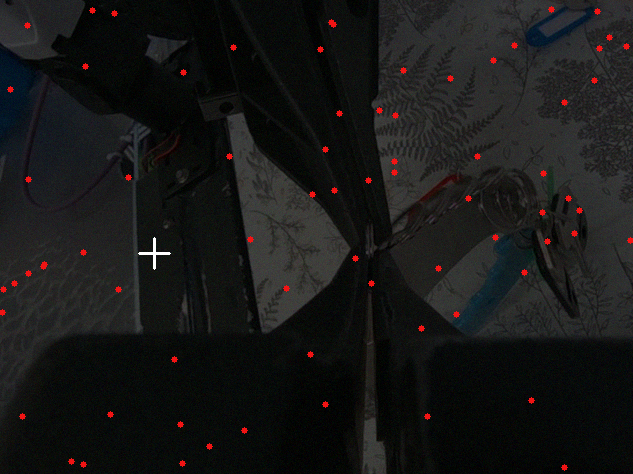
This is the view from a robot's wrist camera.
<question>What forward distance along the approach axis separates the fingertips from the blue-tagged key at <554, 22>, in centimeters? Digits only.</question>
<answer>21.8</answer>
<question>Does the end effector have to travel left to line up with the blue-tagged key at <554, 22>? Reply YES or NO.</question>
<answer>NO</answer>
